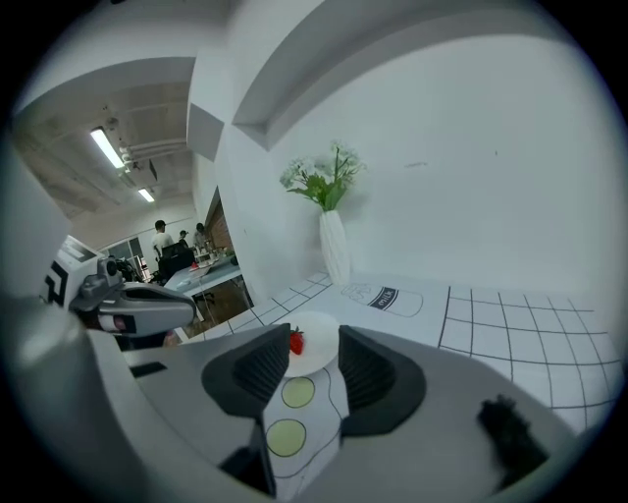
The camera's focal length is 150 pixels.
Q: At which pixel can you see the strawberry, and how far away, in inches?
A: (295, 343), 8.7 inches
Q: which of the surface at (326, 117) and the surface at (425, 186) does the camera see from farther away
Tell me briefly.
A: The surface at (326, 117).
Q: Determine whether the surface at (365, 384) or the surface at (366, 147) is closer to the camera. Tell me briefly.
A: The surface at (365, 384) is closer.
